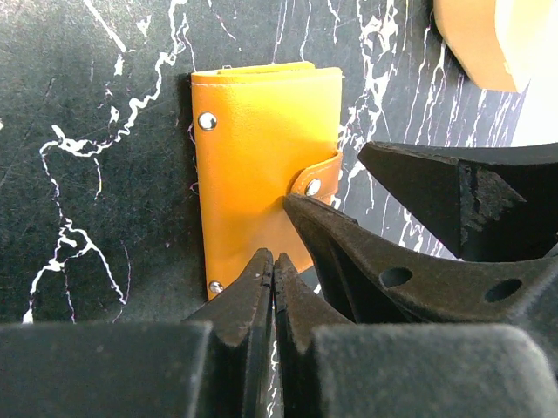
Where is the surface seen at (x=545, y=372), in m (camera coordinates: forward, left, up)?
(0.031, -0.022, -0.014)

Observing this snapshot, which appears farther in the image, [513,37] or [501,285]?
[513,37]

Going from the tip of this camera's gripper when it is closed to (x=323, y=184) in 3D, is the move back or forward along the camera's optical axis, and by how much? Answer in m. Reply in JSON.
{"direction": "forward", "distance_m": 0.033}

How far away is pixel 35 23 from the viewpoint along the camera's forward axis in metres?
0.096

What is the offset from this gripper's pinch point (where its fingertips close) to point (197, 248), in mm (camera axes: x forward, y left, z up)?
(13, 32, 2)

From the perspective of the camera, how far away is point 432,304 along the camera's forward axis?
0.287 feet

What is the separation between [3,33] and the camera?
92 millimetres

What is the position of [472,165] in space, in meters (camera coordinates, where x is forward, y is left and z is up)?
(0.139, -0.071, 0.016)

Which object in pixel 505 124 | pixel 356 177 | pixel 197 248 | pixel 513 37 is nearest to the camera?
pixel 197 248

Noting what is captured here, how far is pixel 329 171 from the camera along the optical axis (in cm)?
18.2

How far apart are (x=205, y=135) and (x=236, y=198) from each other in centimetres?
2.8

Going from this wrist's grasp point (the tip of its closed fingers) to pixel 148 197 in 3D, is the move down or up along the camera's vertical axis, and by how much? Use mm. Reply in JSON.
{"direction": "up", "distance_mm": 23}

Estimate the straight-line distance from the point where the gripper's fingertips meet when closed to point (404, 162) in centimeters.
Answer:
7.3

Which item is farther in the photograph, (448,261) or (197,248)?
(197,248)

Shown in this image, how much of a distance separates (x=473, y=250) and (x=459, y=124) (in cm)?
26.8

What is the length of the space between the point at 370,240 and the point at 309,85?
6.9cm

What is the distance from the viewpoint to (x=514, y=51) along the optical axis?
36.2 cm

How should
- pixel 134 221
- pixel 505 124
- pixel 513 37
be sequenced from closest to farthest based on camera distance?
pixel 134 221
pixel 513 37
pixel 505 124

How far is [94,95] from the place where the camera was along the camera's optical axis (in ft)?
0.369

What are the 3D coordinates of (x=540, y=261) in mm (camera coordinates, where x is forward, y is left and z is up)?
(75, -53, -11)

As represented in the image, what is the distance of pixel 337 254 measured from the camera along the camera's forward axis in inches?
5.37

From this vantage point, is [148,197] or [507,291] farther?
[148,197]

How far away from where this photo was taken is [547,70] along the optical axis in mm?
600

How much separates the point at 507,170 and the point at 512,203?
0.014 metres

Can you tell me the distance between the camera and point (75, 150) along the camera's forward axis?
0.113 metres

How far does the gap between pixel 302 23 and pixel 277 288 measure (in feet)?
0.407

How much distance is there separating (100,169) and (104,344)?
0.331 ft
